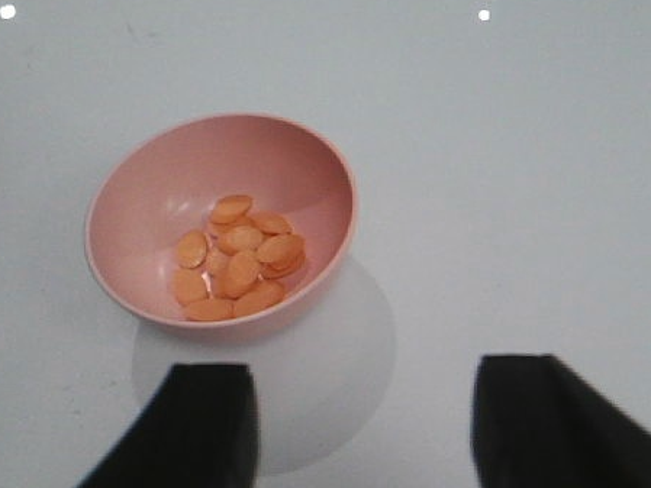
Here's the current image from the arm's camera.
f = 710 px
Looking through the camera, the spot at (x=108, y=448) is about 13.8 in away.
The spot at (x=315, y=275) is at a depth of 14.7 in.
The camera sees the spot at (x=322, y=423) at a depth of 13.6 in.
